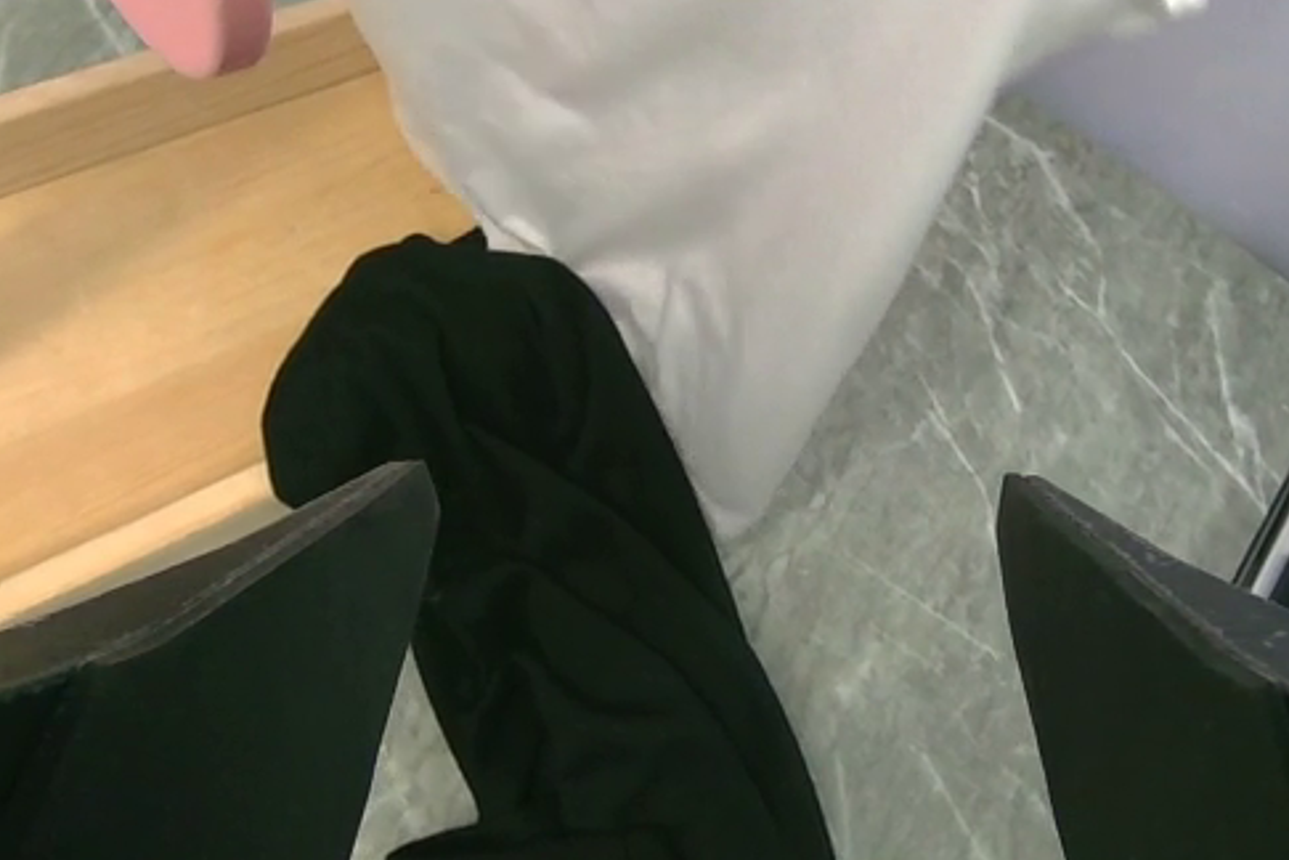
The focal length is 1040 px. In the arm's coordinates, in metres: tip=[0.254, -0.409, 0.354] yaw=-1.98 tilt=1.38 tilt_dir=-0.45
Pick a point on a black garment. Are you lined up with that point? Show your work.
Black garment: pixel (643, 856)
Going straight down, the gripper lands at: (598, 770)
Gap right in the image ~ 0.019 m
Gap up in the image ~ -0.030 m
Image right, in the arm's axes = (cos(yaw), sin(yaw)) = (cos(-1.98), sin(-1.98)) = (-0.398, -0.917)
Image up, in the arm's axes = (-sin(yaw), cos(yaw)) = (0.917, -0.398)
Move = gap right * image right + gap up * image up = 0.019 * (-0.398, -0.917) + (-0.030) * (0.917, -0.398) = (-0.035, -0.005) m
Goal = tip + move = (0.254, -0.409) + (-0.035, -0.005) = (0.219, -0.414) m
Length of the move = sqrt((-0.035)**2 + (-0.005)**2) = 0.035 m
Lined up (within 0.02 m)? 0.035 >= 0.02, so no
